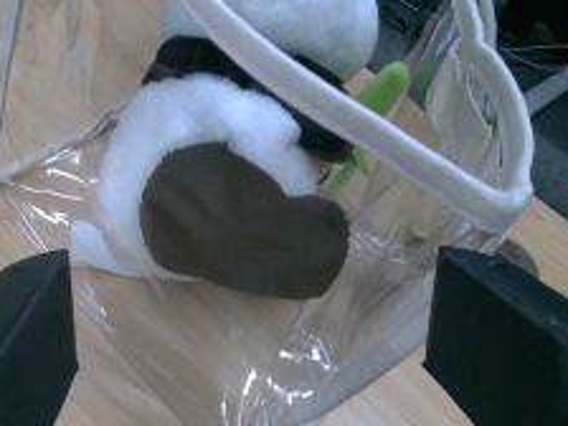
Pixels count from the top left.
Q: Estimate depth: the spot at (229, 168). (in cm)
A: Roughly 22.1 centimetres
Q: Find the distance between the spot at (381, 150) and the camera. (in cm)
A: Roughly 14.5 centimetres
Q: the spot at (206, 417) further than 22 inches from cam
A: No
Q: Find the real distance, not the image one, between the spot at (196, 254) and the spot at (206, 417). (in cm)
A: Roughly 11.8 centimetres
